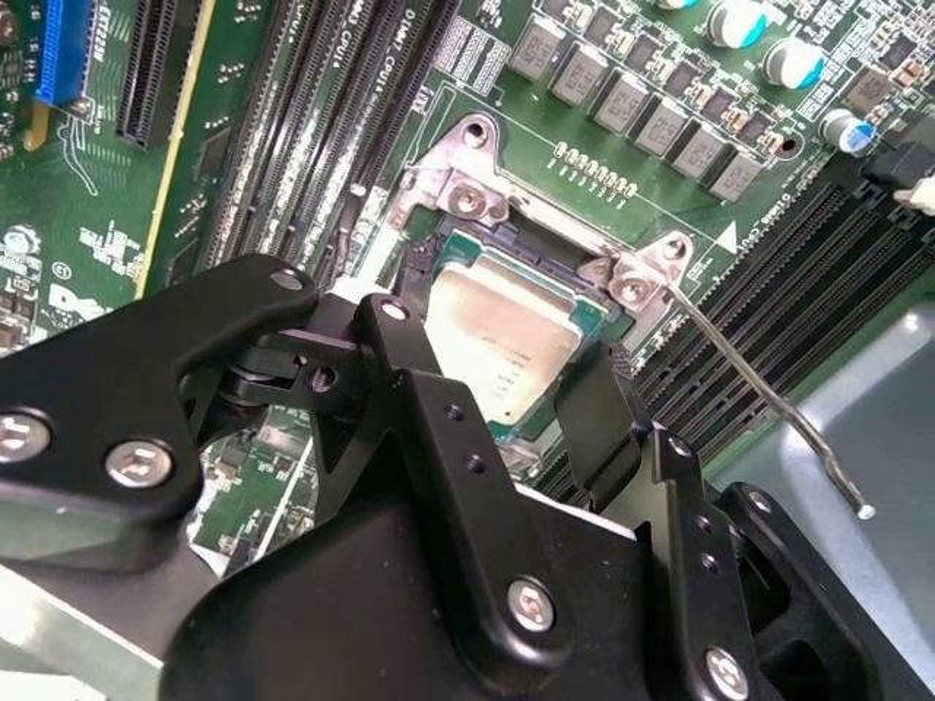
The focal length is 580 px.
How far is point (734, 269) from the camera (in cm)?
14.5
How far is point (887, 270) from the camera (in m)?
0.14
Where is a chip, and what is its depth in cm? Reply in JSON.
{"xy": [582, 72], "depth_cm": 11.5}
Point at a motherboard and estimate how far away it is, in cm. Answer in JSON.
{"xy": [491, 161], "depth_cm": 13.2}
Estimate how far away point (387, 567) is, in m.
0.07
